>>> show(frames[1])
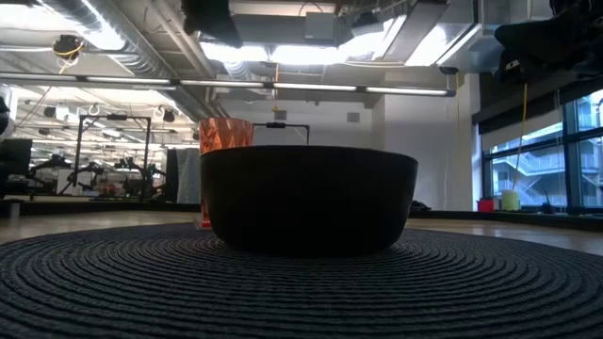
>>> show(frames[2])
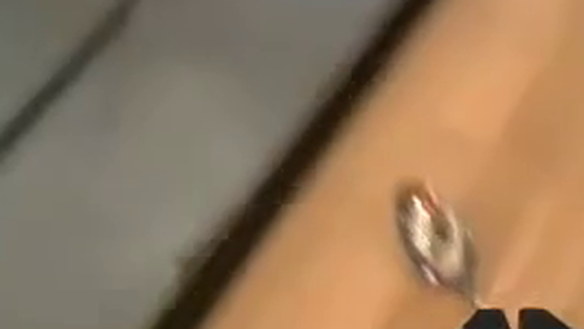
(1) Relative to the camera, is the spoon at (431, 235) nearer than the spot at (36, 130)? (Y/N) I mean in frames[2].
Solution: Y
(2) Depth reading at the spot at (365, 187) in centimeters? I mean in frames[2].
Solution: 47.1
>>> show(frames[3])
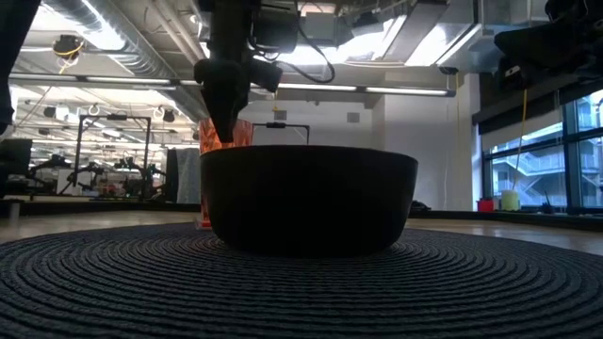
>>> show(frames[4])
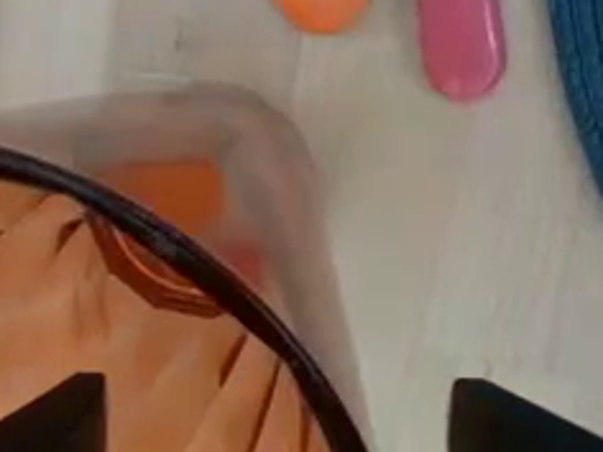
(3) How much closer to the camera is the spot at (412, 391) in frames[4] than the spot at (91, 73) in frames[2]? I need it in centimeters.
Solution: 163.4
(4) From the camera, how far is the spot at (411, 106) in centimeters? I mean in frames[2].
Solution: 49.8
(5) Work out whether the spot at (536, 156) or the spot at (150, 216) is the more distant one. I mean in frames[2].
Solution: spot at (150, 216)
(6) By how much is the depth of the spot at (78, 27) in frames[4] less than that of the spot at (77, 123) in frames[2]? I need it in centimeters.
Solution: 156.6
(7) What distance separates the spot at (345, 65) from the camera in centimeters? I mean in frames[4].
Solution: 20.8
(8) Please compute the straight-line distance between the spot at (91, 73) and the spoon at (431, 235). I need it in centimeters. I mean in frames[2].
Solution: 155.7
